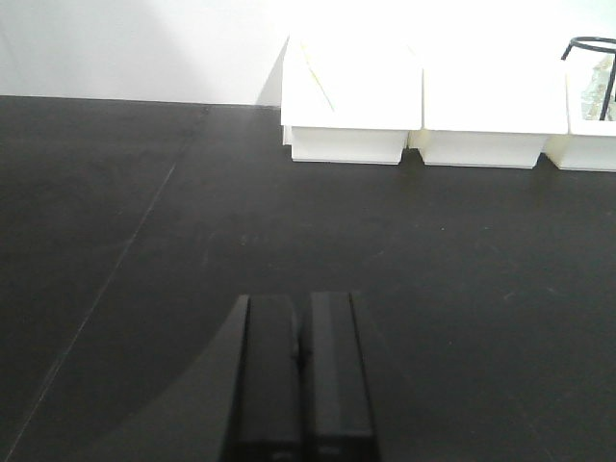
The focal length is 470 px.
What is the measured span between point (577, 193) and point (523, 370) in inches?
11.23

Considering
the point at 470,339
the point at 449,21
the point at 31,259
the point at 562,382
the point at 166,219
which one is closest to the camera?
the point at 562,382

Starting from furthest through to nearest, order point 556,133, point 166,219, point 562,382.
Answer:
point 556,133 → point 166,219 → point 562,382

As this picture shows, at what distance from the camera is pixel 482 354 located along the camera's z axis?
12.50 inches

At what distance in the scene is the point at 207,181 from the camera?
0.517 metres

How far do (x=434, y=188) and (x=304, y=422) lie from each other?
46.6 centimetres

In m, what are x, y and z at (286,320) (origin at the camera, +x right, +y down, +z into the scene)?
(-0.003, 0.024, 0.105)

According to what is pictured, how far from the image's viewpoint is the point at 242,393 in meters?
0.081

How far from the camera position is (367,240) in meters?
0.427

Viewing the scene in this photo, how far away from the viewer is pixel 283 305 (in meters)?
0.111

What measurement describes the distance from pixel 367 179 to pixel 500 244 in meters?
0.158

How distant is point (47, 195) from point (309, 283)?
0.294 meters

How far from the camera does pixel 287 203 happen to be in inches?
18.90

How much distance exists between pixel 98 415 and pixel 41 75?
25.18 inches

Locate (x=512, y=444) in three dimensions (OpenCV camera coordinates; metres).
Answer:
(0.116, 0.128, 0.263)

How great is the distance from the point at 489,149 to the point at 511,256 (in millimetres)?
175

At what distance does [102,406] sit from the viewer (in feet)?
0.901

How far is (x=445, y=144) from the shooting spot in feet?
1.791

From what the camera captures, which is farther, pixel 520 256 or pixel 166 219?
pixel 166 219

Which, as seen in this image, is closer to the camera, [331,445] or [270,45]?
[331,445]

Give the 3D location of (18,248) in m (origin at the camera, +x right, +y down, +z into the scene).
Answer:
(-0.238, 0.033, 0.406)

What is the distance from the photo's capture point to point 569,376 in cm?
30.5

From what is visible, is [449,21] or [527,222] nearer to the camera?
[527,222]
